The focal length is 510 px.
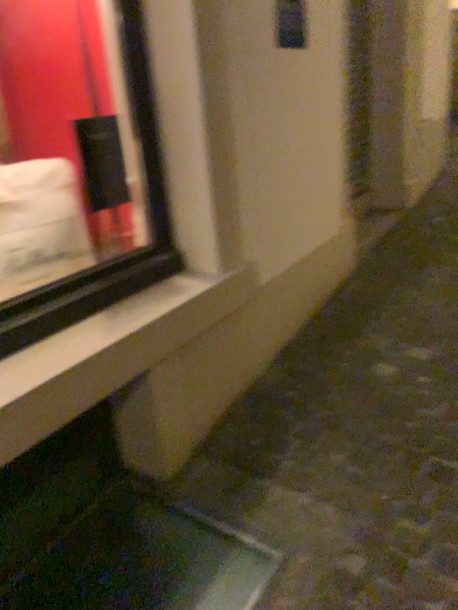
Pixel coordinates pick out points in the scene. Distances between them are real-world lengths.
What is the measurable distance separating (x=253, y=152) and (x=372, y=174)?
2.17 meters

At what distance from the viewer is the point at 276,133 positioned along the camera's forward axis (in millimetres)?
2293

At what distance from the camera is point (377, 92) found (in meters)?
3.82

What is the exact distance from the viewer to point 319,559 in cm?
147

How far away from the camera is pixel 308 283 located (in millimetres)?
2822

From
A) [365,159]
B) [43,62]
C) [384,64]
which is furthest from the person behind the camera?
[365,159]

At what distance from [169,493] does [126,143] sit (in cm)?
122

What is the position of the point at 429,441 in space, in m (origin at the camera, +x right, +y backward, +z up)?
(0.72, -1.84, -0.51)

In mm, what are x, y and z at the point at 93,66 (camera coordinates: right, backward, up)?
(-492, -1877, 846)

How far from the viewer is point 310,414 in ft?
6.62

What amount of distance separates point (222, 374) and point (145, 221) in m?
0.70

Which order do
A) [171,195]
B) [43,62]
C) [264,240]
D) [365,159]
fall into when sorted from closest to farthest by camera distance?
[171,195] → [43,62] → [264,240] → [365,159]

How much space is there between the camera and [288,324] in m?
2.62

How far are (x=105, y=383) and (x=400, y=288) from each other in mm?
1946

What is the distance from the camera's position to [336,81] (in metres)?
3.91

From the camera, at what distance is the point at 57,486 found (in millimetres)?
1740

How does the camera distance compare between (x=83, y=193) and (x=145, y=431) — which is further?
(x=83, y=193)

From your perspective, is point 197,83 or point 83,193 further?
point 83,193

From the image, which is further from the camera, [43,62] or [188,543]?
[43,62]

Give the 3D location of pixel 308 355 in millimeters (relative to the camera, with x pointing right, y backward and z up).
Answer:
(370, -2389, -264)

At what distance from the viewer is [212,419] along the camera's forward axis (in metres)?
2.06

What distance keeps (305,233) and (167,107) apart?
1.22 meters

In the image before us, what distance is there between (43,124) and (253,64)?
2.94 feet
